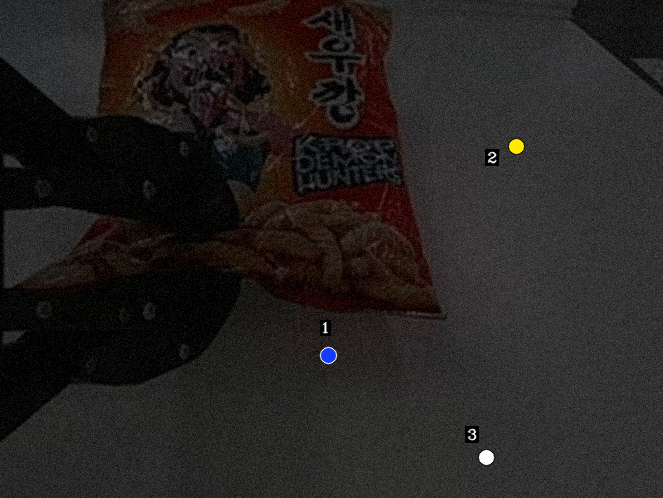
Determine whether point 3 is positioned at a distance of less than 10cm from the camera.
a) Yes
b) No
b

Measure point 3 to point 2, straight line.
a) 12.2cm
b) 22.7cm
b

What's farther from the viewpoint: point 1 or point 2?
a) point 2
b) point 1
a

